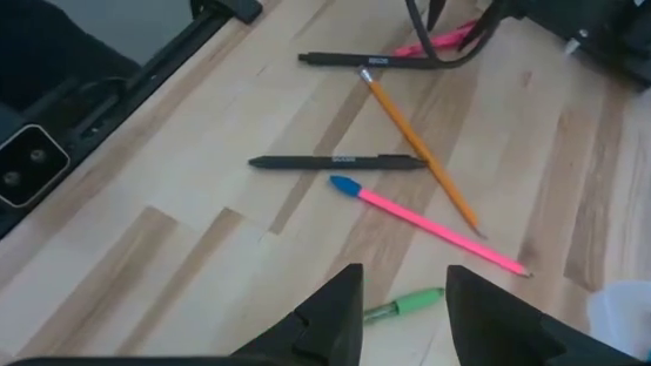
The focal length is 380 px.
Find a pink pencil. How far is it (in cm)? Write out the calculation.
Location: (428, 223)
Endpoints: (329, 177), (527, 275)
Size in pixels = √((527 − 329)² + (275 − 177)²) = 221 px
Physical size ≈ 17.9 cm
Distance from the camera = focal length × physical size ÷ size in pixels = 380 × 17.9 ÷ 221 = 30.8 cm
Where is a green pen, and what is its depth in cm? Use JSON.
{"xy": [403, 306], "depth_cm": 27.1}
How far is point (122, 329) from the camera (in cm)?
23.1
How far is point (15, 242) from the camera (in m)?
0.234
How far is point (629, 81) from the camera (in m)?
0.445
